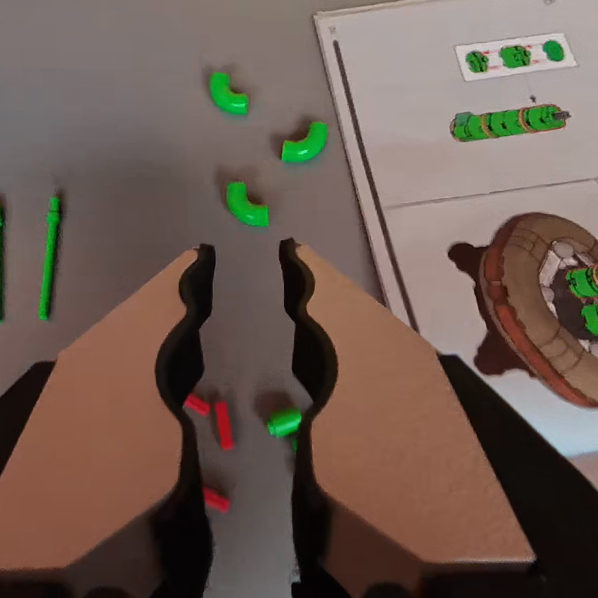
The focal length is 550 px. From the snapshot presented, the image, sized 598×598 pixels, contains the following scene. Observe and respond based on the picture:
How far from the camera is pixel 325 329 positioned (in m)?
0.10

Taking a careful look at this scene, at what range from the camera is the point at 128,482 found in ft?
0.23

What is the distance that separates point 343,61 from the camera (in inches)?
9.22

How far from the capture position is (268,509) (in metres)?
0.18

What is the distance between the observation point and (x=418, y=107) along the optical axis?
0.751 ft

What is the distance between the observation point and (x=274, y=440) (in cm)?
18.3

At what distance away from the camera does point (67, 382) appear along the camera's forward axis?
87 millimetres

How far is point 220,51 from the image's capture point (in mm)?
235

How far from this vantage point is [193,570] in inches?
6.62
